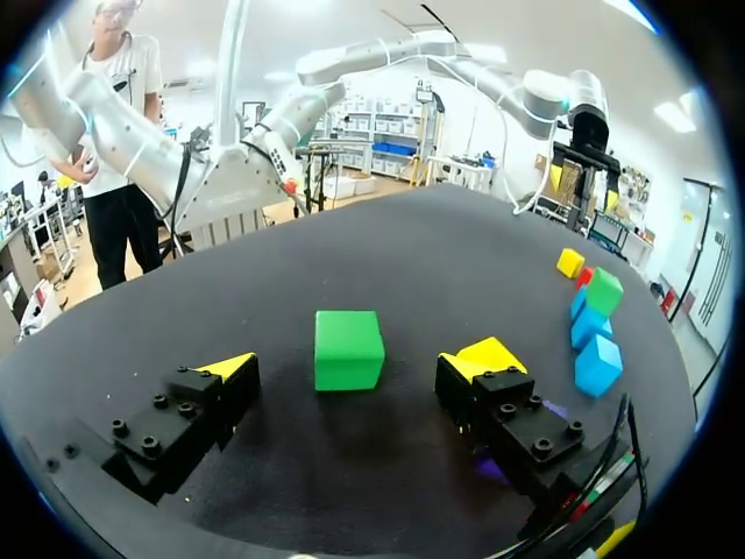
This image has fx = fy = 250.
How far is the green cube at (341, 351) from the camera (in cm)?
10.5
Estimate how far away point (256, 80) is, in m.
3.766
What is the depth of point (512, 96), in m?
0.395
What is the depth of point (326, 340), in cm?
10.3
